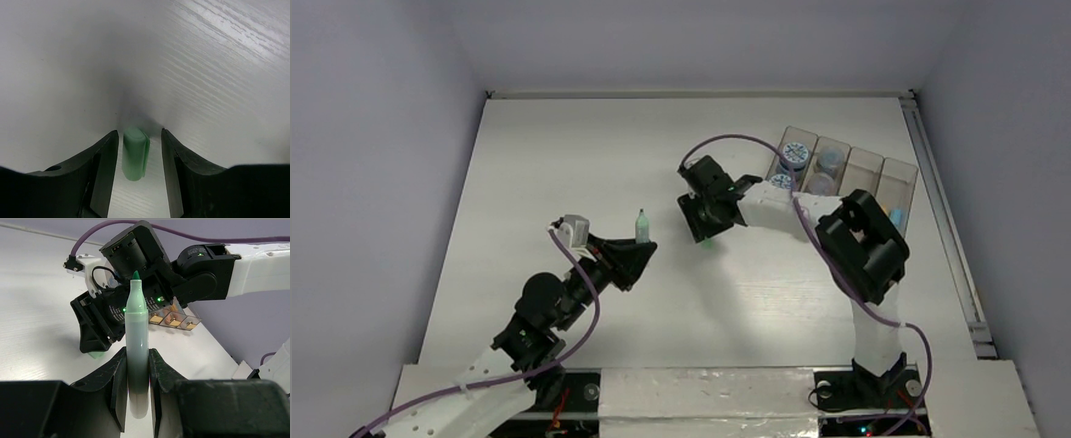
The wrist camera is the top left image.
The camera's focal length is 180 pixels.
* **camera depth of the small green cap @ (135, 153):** 14 cm
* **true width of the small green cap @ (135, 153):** 2 cm
